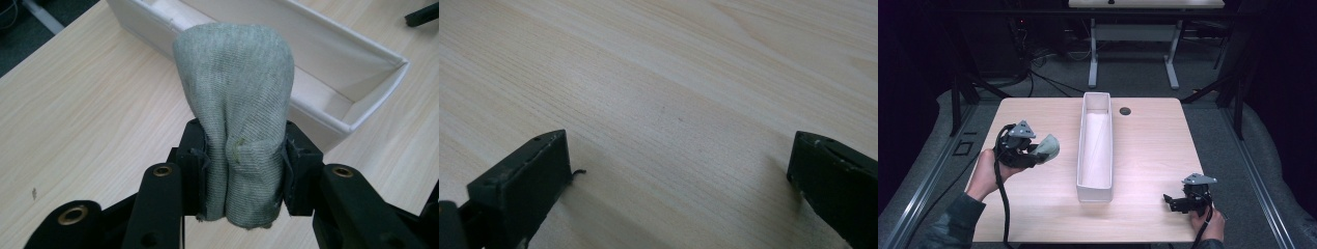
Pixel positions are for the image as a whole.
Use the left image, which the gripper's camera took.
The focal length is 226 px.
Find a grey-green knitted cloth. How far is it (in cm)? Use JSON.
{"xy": [235, 109], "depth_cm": 8.7}
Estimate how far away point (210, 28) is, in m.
0.090
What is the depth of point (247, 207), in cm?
8.5
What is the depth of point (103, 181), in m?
0.298
